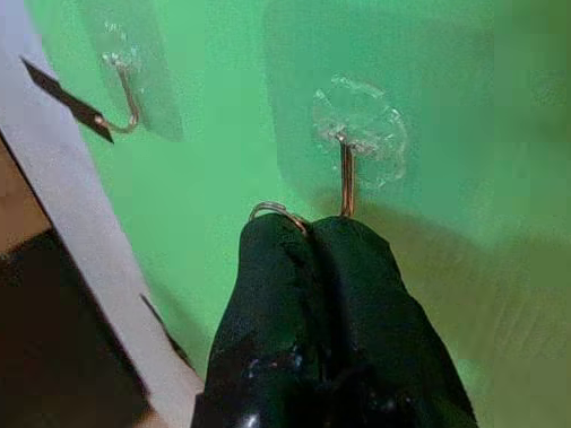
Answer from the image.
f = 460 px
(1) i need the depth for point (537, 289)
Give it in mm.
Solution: Looks like 94 mm.
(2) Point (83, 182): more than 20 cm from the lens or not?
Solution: yes
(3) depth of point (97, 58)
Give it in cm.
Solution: Point (97, 58) sits about 18.5 cm away.
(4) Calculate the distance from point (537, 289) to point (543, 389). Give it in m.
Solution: I get 0.032 m.
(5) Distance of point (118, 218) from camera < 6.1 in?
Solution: no
